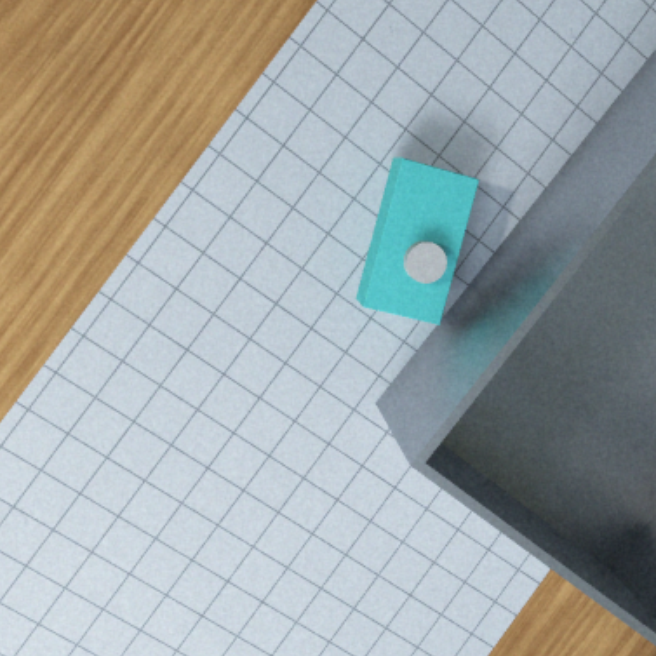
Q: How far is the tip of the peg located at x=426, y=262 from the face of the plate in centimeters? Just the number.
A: 0.7
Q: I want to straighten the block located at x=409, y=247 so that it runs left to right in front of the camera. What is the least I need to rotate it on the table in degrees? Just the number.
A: 76
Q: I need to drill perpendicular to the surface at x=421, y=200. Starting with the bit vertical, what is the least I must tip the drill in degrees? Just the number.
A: 0
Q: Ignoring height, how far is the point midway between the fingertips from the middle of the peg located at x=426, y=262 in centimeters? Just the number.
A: 7.1
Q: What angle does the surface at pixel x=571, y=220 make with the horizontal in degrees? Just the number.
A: 90
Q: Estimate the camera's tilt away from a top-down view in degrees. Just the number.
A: 13
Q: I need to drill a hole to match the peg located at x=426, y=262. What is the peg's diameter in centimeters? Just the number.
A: 1.9
